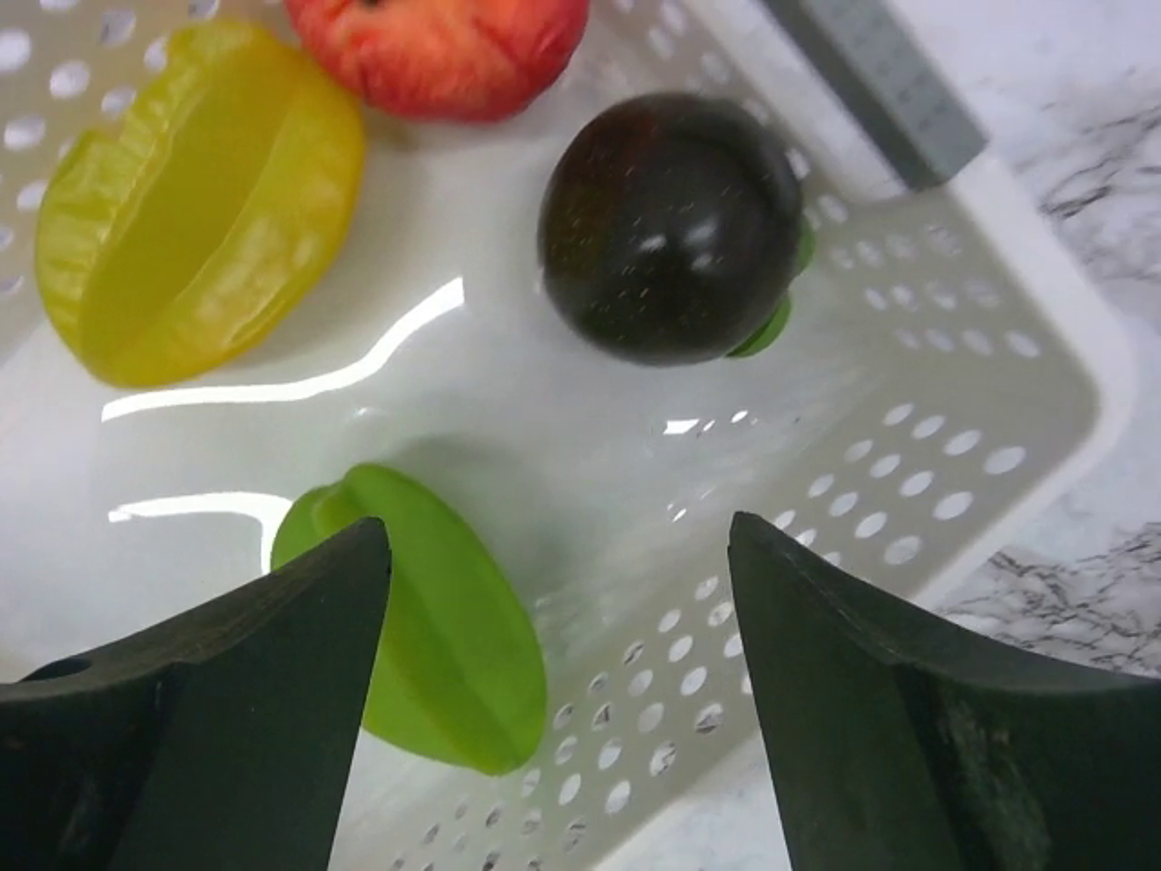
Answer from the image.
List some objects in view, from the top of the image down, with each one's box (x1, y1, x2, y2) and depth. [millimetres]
1. white plastic basket: [0, 0, 1132, 871]; 193 mm
2. yellow plastic pepper: [36, 20, 366, 387]; 164 mm
3. dark purple plastic eggplant: [539, 93, 804, 365]; 149 mm
4. green plastic pepper: [272, 465, 546, 775]; 182 mm

